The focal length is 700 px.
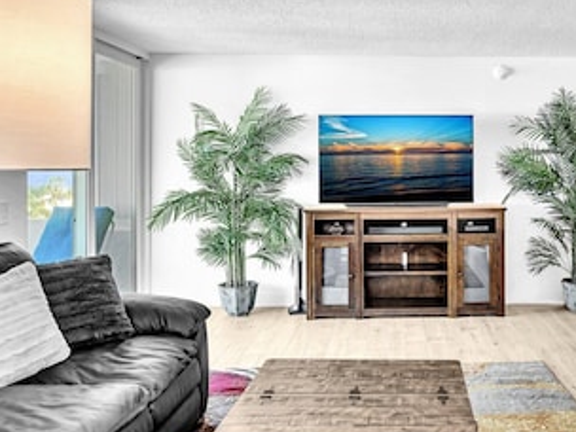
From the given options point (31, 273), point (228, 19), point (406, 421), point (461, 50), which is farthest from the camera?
point (461, 50)

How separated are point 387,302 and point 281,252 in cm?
106

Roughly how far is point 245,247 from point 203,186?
0.67 metres

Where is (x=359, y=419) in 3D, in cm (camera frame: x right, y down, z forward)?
(26, 71, 249)

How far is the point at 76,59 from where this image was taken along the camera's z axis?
58.0 inches

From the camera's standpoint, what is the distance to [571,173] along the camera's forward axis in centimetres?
603

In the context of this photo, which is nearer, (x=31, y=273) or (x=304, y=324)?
(x=31, y=273)

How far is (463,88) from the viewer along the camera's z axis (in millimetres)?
6399

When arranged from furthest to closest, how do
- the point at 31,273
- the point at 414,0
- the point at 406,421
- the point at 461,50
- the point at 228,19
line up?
the point at 461,50
the point at 228,19
the point at 414,0
the point at 31,273
the point at 406,421

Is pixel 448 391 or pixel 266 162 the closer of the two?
pixel 448 391

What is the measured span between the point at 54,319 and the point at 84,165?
1.98 meters

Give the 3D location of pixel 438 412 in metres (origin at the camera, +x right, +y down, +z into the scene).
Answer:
(0.55, 0.71, 2.51)

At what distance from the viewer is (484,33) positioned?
204 inches

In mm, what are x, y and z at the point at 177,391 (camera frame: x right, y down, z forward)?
(-477, 782, 3324)

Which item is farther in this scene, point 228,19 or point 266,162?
point 266,162

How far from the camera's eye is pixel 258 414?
2.61 m

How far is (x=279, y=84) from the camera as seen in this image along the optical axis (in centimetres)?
658

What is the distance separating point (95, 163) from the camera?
5707 millimetres

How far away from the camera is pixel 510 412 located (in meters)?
3.62

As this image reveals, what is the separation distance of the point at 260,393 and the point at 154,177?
13.9 feet

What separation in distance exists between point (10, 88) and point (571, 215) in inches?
216

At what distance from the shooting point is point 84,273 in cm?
359

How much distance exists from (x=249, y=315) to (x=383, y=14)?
3.01 metres
